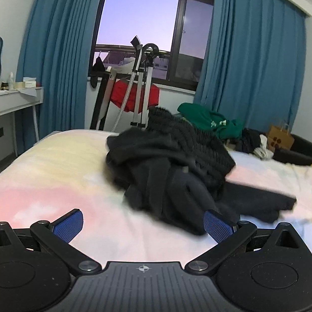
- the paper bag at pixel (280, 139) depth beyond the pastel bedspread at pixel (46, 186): 1.33 metres
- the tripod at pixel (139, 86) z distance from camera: 1.36 metres
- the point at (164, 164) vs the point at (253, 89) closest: the point at (164, 164)
